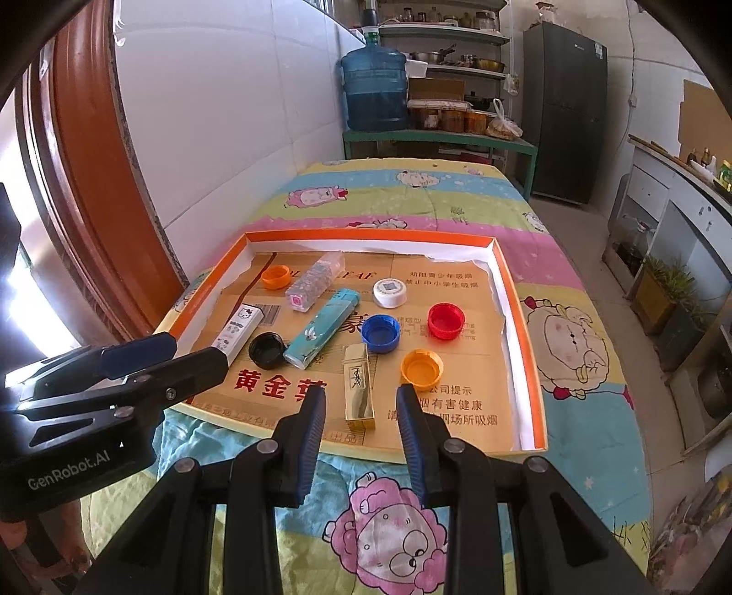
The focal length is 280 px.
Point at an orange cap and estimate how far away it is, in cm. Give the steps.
Position in the image: (421, 368)
Endpoints: (400, 363), (441, 377)
Span in pixels = sqrt((441 - 400)**2 + (377 - 363)**2) = 43 px
True span ~ 3.2 cm
Distance from the camera = focal length * true span / span in pixels = 280 * 3.2 / 43 = 20.8 cm
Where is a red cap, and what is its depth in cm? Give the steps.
Position in the image: (446, 321)
Endpoints: (427, 320), (465, 323)
Span in pixels = sqrt((465 - 427)**2 + (323 - 320)**2) = 38 px
True span ~ 3.2 cm
Distance from the camera = focal length * true span / span in pixels = 280 * 3.2 / 38 = 23.6 cm
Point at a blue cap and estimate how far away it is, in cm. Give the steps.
Position in the image: (380, 332)
Endpoints: (361, 334), (400, 334)
Span in pixels = 400 - 361 = 39 px
True span ~ 3.1 cm
Distance from the camera = focal length * true span / span in pixels = 280 * 3.1 / 39 = 22.3 cm
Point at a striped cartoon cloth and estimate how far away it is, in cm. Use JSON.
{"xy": [411, 201], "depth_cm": 42.5}
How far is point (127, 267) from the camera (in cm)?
23.9
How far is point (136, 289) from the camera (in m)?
0.26
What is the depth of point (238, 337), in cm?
22.6
